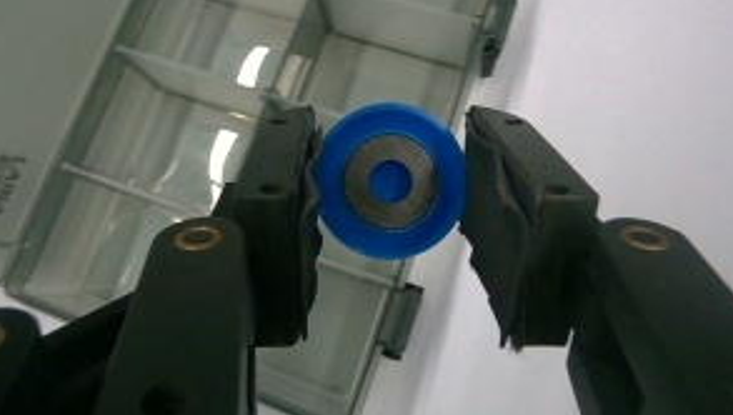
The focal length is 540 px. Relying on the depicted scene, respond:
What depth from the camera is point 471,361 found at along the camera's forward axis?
0.695 ft

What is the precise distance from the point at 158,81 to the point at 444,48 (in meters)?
0.120

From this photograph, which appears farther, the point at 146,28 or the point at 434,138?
the point at 146,28

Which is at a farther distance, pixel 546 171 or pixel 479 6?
pixel 479 6

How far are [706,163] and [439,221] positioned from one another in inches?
6.85

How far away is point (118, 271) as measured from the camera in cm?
22.7

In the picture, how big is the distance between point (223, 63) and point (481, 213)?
0.594 feet

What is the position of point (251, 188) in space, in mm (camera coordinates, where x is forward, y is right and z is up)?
(77, -16, 3)

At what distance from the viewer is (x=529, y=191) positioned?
0.078 meters

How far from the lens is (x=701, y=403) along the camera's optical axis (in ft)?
0.166

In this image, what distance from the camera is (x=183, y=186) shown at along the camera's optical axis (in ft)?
0.759

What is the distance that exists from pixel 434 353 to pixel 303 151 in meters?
0.145

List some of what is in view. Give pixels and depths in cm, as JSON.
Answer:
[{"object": "dark metal hub", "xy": [391, 178], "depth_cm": 9.4}]

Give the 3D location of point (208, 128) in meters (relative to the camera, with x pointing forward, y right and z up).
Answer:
(0.235, -0.069, 0.035)

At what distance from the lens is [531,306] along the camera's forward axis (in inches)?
3.17

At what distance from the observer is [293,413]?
175 mm

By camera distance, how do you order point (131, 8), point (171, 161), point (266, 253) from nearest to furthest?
1. point (266, 253)
2. point (131, 8)
3. point (171, 161)

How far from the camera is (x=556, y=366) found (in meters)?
0.209
